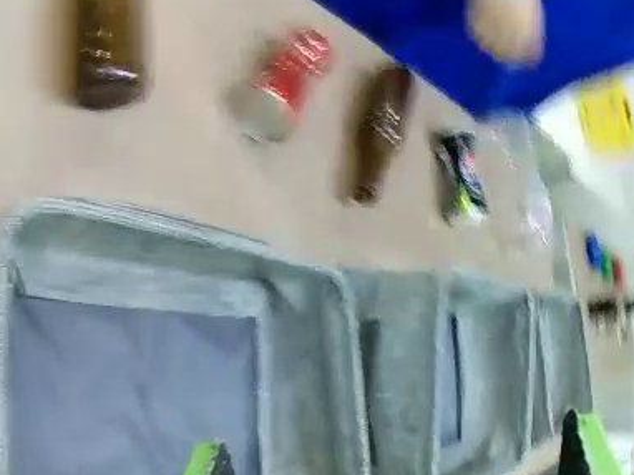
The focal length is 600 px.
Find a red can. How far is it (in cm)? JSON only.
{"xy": [277, 93], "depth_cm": 47.6}
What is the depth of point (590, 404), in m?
1.033
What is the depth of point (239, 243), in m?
0.364
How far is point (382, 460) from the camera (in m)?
0.508
